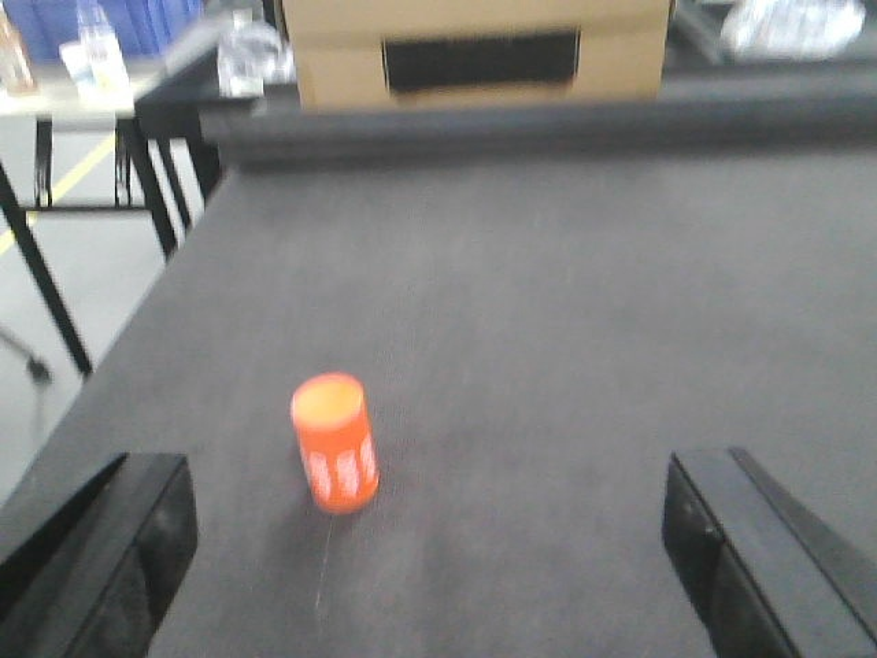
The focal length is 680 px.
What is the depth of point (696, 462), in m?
0.10
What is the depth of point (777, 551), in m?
0.09
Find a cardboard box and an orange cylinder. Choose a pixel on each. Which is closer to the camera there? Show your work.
Cardboard box: pixel (366, 54), depth ≈ 85.3 cm
Orange cylinder: pixel (326, 410), depth ≈ 42.1 cm
Comparison: 42.1 < 85.3
Answer: orange cylinder
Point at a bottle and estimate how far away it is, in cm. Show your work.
Location: (99, 40)
Edges: (85, 51), (117, 40)
Apparent size = sqrt((117 - 85)^2 + (51 - 40)^2) = 34 px
Real size ≈ 6.6 cm
Distance = focal length * real size / apparent size = 680 * 6.6 / 34 = 132.0 cm
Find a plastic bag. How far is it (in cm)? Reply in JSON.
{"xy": [762, 28], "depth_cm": 149.5}
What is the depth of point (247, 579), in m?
0.42
